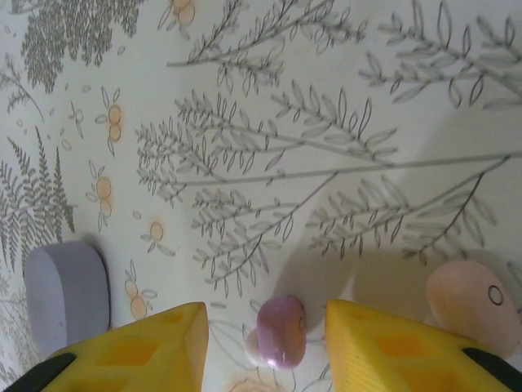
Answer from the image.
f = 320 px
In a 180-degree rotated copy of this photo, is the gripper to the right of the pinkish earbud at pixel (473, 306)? Yes.
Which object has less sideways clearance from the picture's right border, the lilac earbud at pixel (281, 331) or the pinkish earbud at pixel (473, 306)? The pinkish earbud.
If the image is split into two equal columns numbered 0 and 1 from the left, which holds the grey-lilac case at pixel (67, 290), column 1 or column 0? Column 0.
